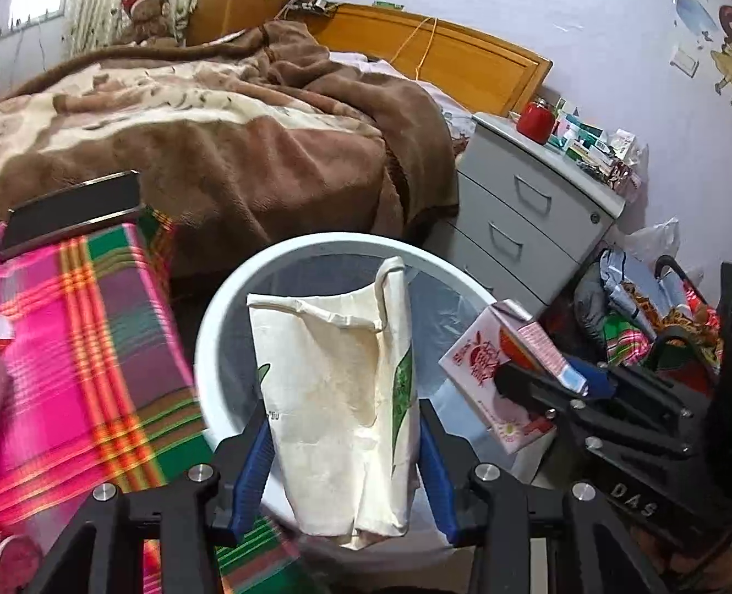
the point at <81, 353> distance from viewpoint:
0.148 meters
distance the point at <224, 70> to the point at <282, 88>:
0.342 meters
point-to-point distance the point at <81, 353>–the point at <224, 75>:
0.977 meters
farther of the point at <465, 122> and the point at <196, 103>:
the point at <465, 122>
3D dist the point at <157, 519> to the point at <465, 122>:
0.943 meters
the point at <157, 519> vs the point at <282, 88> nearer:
the point at <157, 519>
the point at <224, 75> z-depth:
0.786 meters
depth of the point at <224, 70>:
0.864 meters
